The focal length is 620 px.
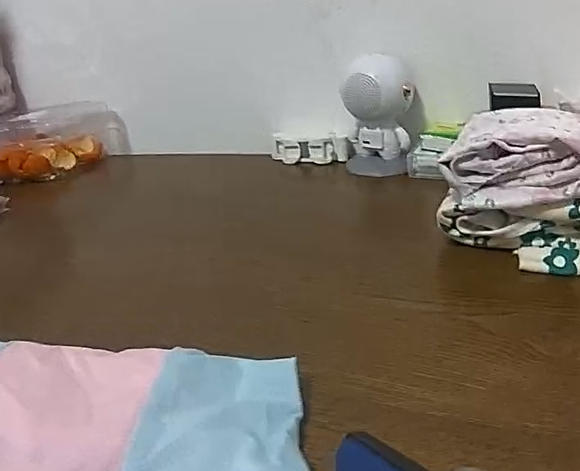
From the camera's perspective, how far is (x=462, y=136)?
1.656ft

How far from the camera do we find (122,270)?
1.725 feet

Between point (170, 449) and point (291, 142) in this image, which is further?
point (291, 142)

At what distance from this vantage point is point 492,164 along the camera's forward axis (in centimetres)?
44.9

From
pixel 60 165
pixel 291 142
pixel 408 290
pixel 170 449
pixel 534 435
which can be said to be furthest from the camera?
pixel 60 165

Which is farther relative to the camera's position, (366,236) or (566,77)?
(566,77)

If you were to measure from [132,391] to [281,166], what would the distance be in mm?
489

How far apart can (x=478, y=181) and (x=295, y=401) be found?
23.5 centimetres

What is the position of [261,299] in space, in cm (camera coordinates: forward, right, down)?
(45.3, -2.1, 4.7)

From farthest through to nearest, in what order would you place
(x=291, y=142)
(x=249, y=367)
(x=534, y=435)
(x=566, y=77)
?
(x=291, y=142) > (x=566, y=77) > (x=249, y=367) > (x=534, y=435)

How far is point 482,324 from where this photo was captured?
15.50 inches

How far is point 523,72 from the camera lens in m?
0.638

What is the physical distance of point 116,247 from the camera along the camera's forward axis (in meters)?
0.572

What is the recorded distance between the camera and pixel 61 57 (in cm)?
91.4

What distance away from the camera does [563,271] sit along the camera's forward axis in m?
0.436

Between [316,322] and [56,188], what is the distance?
0.513 metres

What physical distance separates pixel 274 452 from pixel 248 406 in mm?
38

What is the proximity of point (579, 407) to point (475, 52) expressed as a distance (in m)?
0.458

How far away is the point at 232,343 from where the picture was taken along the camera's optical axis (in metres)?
0.401

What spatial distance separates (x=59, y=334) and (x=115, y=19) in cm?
57.7

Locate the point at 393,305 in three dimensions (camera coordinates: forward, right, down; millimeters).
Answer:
(426, 73, 47)

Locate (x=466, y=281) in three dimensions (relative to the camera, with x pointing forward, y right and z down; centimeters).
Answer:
(44.8, 13.2, 3.1)

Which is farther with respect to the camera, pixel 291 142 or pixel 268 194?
pixel 291 142
